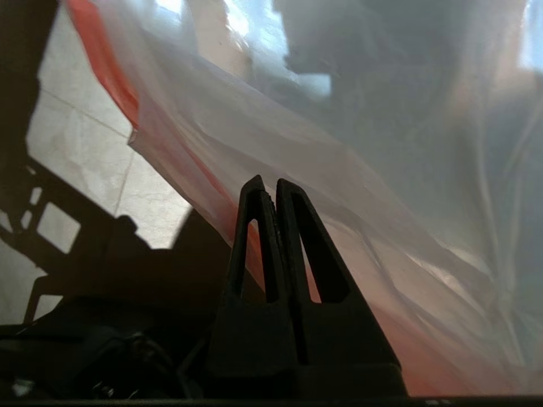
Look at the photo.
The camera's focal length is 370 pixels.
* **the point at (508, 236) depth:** 30.0cm
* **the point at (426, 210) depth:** 31.7cm
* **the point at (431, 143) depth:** 29.7cm
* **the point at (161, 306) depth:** 48.2cm
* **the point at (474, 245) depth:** 31.3cm
